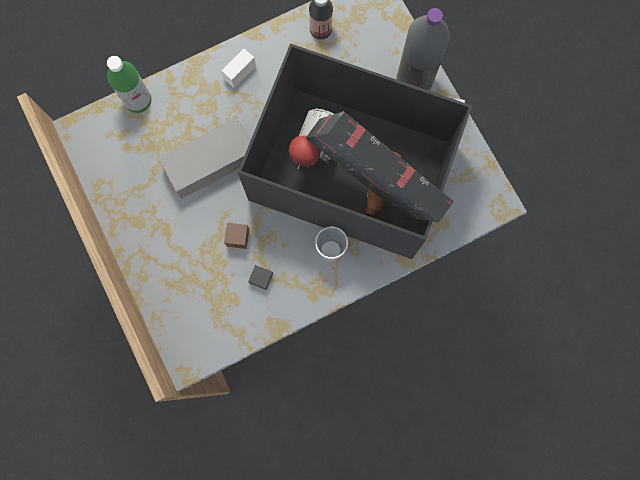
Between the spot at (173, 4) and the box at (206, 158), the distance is 1.42 m.
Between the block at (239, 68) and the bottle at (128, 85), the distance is 0.26 m.
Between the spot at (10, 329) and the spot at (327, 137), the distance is 1.69 m.
